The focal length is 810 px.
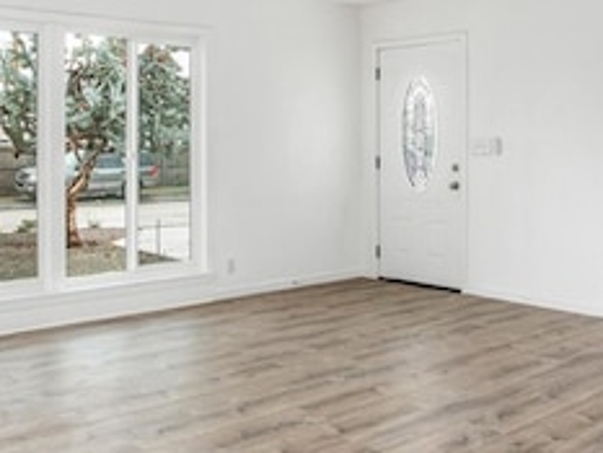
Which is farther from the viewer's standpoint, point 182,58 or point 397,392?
point 182,58

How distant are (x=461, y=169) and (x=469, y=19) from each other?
1.30 metres

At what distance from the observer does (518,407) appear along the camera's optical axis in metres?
4.13

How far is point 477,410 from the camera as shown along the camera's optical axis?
410 centimetres

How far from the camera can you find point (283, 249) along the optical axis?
7.25 m

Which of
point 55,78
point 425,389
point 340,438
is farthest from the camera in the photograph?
point 55,78

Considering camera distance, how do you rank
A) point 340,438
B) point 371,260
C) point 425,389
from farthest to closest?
point 371,260 → point 425,389 → point 340,438

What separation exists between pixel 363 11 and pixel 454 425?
4.81 metres

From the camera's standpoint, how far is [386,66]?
24.8 feet

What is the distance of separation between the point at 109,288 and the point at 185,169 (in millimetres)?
1149

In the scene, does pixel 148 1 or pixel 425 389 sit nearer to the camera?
pixel 425 389

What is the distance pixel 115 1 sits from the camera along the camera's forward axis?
6.02 meters

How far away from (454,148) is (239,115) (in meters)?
1.90

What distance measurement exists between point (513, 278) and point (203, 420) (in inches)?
139

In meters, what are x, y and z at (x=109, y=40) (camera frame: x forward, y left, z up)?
(6.15, 1.47, 1.45)

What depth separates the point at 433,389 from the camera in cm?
443

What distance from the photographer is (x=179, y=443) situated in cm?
370

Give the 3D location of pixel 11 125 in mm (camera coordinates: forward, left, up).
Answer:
(5694, 2032, 724)

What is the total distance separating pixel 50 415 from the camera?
160 inches

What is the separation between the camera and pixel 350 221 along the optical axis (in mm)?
7766

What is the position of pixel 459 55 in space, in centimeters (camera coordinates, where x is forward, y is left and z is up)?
(691, -138, 150)

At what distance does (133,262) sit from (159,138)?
1.00 metres
